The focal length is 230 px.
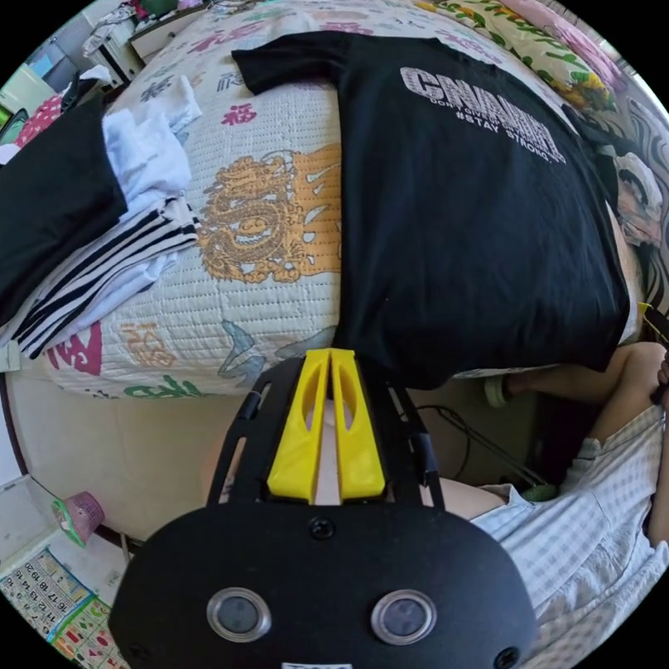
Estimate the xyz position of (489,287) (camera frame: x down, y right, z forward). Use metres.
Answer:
(-0.060, 0.193, 0.250)

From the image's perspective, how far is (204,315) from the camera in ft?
0.752

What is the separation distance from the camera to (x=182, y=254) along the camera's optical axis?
8.93 inches

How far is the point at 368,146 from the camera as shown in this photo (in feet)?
0.791

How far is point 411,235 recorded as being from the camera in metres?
0.244

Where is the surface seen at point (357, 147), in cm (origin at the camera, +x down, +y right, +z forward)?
(-23.5, 3.0, 23.8)

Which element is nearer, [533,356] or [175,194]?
[175,194]

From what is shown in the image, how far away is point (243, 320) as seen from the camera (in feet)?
0.766

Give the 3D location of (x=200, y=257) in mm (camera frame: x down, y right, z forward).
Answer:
(-87, -149, 228)

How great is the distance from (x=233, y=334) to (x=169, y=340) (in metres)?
0.085

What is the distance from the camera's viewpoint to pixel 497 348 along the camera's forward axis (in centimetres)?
27.5

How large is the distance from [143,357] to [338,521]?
318 mm

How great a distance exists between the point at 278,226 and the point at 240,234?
44 mm

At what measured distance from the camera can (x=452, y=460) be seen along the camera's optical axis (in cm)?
87.3

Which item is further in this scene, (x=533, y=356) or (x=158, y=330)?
(x=533, y=356)

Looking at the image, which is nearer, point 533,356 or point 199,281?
point 199,281

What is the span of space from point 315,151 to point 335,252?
0.512ft

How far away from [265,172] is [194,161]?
4.80 inches

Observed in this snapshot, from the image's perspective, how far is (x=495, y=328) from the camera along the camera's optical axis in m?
0.261

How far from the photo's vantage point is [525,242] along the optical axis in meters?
0.251

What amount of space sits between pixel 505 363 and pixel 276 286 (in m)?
0.336
